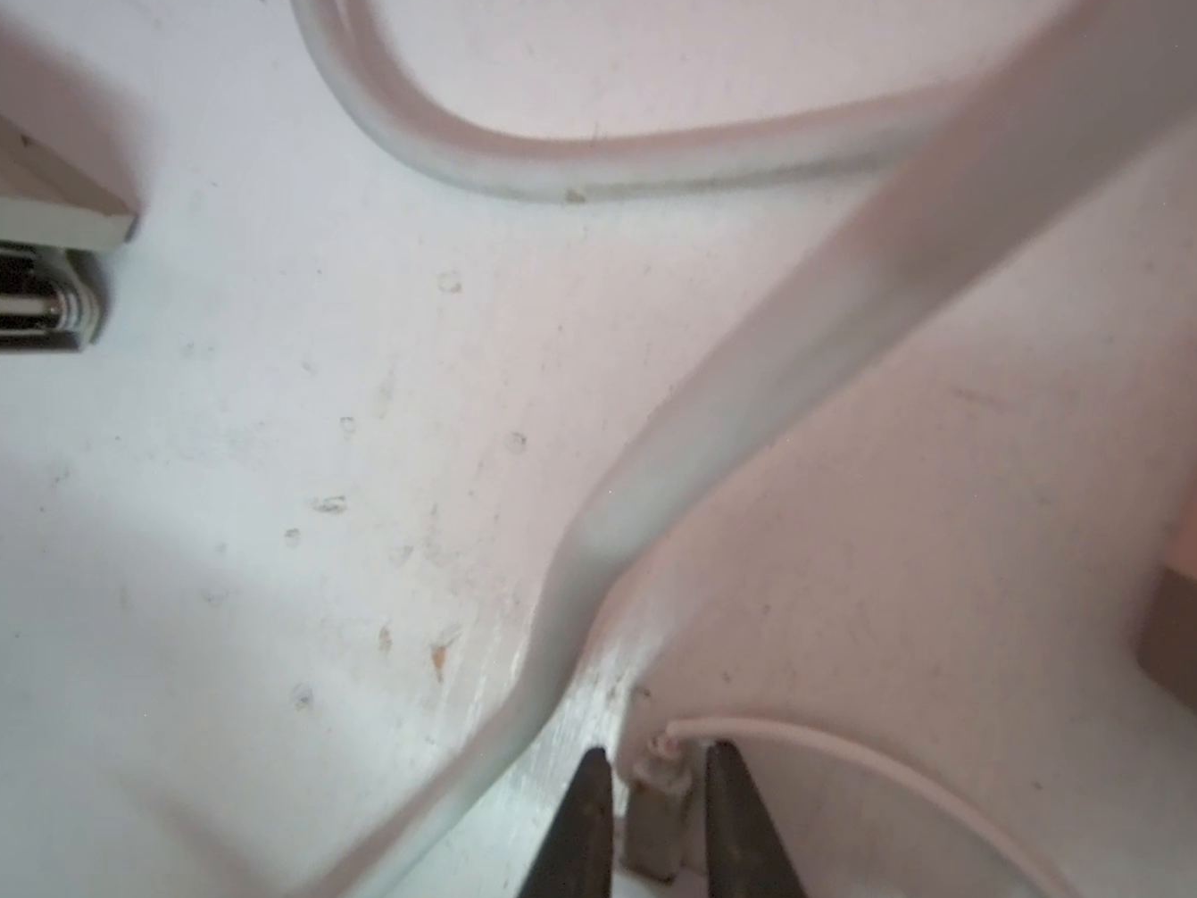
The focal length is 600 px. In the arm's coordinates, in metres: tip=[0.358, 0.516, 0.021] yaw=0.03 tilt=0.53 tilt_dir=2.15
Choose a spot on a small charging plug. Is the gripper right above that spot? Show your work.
Small charging plug: at (657, 815)
Going straight down, the gripper lands at: (673, 769)
Offset right in the image ~ -0.003 m
Offset up in the image ~ -0.008 m
Image right, in the arm's axes = (cos(yaw), sin(yaw)) = (cos(0.03), sin(0.03)) = (1.000, 0.030)
Image up, in the arm's axes = (-sin(yaw), cos(yaw)) = (-0.030, 1.000)
Move = offset right * image right + offset up * image up = -0.003 * (1.000, 0.030) + (-0.008) * (-0.030, 1.000) = (-0.003, -0.008) m
Target = tip + move = (0.358, 0.516) + (-0.003, -0.008) = (0.355, 0.508) m
Length of the move = sqrt((-0.003)**2 + (-0.008)**2) = 0.009 m
Lined up (within 0.02 m)? 0.009 < 0.02, so yes
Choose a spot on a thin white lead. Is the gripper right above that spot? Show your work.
Thin white lead: at (866, 750)
Going straight down, the gripper lands at: (673, 769)
Offset right in the image ~ 0.029 m
Offset up in the image ~ 0.006 m
Image right, in the arm's axes = (cos(yaw), sin(yaw)) = (cos(0.03), sin(0.03)) = (1.000, 0.030)
Image up, in the arm's axes = (-sin(yaw), cos(yaw)) = (-0.030, 1.000)
Move = offset right * image right + offset up * image up = 0.029 * (1.000, 0.030) + 0.006 * (-0.030, 1.000) = (0.029, 0.007) m
Target = tip + move = (0.358, 0.516) + (0.029, 0.007) = (0.387, 0.523) m
Length of the move = sqrt(0.029**2 + 0.007**2) = 0.030 m
Lined up (within 0.02 m)? 0.030 >= 0.02, so no
